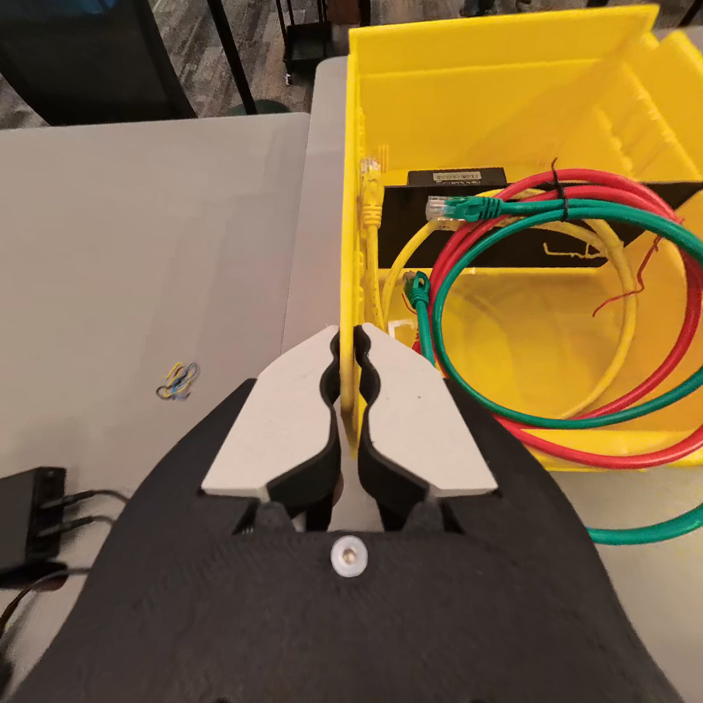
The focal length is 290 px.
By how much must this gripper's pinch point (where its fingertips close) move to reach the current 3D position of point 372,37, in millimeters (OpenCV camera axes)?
(15, -218, 72)

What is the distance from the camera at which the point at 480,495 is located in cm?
6.2

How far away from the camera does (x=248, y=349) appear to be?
0.30 metres

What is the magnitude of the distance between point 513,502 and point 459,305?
0.637 ft

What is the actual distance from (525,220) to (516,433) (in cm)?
11.2

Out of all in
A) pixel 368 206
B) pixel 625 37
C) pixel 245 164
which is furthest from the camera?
pixel 245 164

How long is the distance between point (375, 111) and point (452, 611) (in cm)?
32.4

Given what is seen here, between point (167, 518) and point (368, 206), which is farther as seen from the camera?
point (368, 206)

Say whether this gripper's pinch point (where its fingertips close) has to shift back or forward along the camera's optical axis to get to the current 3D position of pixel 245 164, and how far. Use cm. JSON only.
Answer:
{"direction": "forward", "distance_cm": 26.8}

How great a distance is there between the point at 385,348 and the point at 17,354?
0.42m

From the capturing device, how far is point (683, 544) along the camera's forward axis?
0.551 feet

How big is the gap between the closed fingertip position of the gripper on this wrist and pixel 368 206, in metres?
0.07

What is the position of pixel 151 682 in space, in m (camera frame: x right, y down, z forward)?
(-0.025, 0.042, 0.037)

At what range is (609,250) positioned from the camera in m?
0.18

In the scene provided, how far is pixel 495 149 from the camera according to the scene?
0.28 meters

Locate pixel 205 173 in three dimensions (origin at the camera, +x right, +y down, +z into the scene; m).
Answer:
(-0.202, -0.247, 0.409)

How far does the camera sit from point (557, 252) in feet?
0.72

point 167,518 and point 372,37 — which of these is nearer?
point 167,518

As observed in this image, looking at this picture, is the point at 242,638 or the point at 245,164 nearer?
the point at 242,638

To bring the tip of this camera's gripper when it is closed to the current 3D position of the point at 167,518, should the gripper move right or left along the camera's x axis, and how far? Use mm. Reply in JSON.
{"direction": "left", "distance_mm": 36}

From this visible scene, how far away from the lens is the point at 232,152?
423mm

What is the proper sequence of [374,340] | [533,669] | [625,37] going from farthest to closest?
1. [625,37]
2. [374,340]
3. [533,669]

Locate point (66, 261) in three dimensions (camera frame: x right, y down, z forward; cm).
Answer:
(-34.9, -11.0, 36.1)

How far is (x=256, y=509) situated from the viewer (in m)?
0.06

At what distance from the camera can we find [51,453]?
0.27 m

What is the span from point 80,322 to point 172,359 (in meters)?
0.13

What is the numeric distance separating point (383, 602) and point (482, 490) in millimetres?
31
